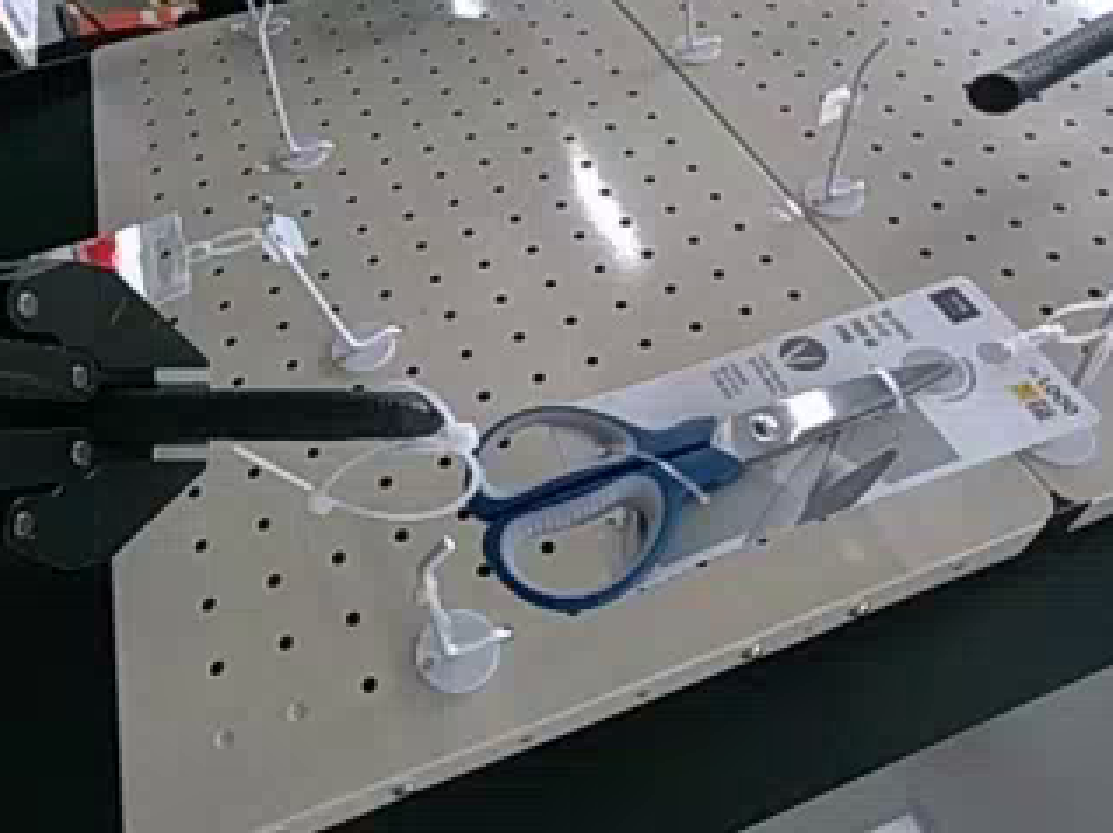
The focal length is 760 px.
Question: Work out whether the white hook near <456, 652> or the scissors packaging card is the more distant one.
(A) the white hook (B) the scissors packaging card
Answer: (A) the white hook

